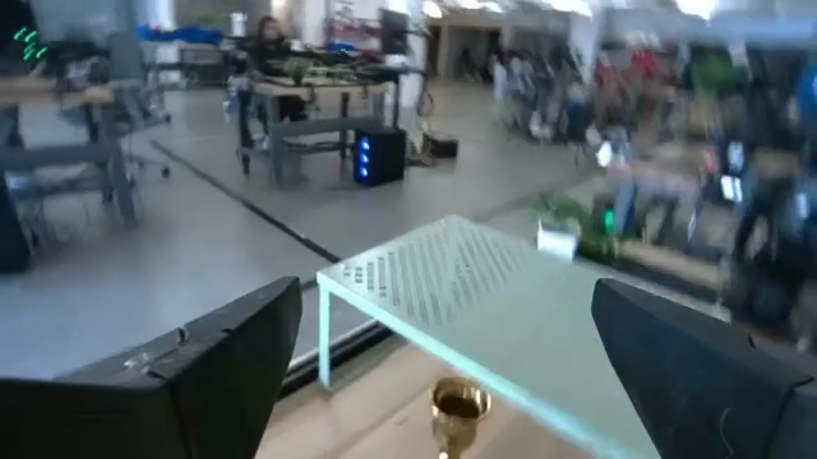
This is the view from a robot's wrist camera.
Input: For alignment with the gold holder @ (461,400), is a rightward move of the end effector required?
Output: yes
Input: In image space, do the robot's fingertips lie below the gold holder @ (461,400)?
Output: no
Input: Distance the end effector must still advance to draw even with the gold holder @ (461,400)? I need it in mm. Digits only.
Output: 100
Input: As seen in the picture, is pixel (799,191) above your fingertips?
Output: yes
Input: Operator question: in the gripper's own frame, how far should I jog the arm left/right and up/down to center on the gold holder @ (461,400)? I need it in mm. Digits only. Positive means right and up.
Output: 19, -121
